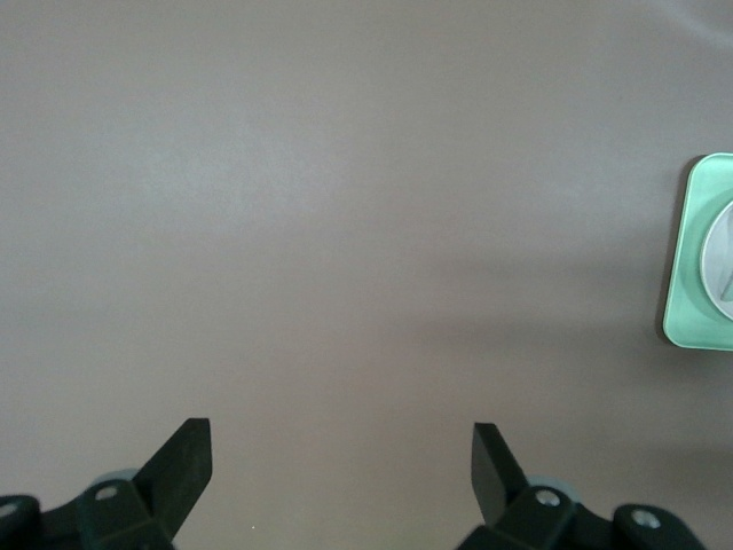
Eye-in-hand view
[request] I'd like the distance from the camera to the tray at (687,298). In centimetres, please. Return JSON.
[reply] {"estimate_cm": 61.0}
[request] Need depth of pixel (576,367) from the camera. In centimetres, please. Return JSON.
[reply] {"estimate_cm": 63.2}
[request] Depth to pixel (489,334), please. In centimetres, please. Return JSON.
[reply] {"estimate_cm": 62.6}
